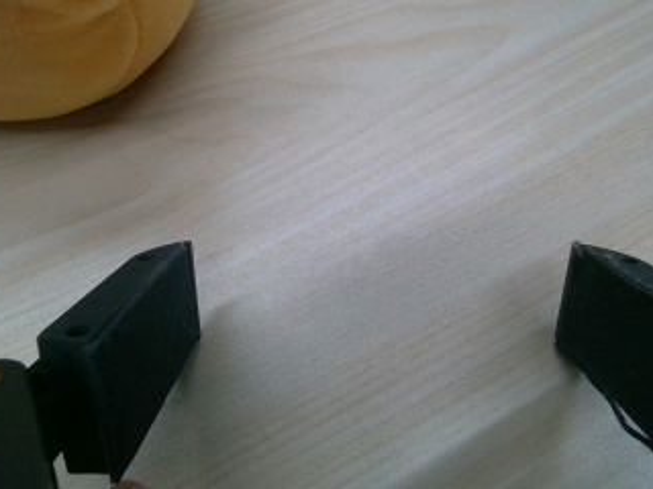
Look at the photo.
I'm checking: the surface at [394, 139] further than 50 mm from the camera?
yes
So how far away from us is the plush located at [17, 49] in this picture (mm)?
Its depth is about 96 mm.
What's the range from the camera to the surface at [474, 35] (mm)?
The surface at [474, 35] sits about 149 mm away.
Tell me the distance from the viewpoint to the surface at [56, 265]. I need it in mm.
Maybe 116 mm.
The surface at [266, 304] is how far from the camera (mm)?
Maybe 109 mm.
Depth of the surface at [284, 219] from the viewer (mm)?
Roughly 120 mm.
Taking 93 mm as the threshold, is the surface at [586, 106] beyond it from the camera?
yes
